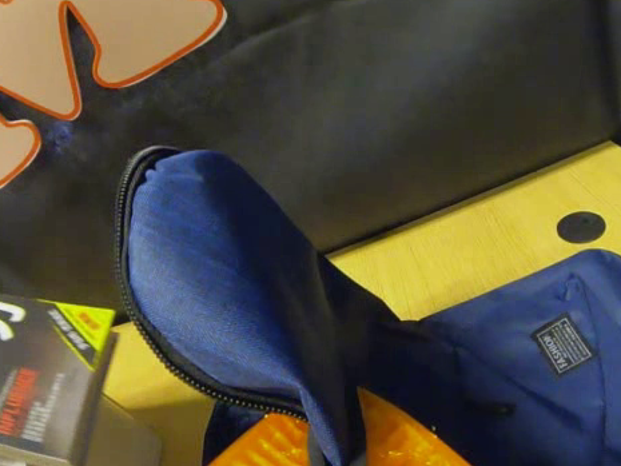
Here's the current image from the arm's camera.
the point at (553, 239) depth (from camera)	15 in
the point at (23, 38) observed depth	12 in
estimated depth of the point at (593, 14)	13 in
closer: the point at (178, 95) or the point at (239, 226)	the point at (239, 226)
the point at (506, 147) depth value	18 in
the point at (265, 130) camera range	16 in
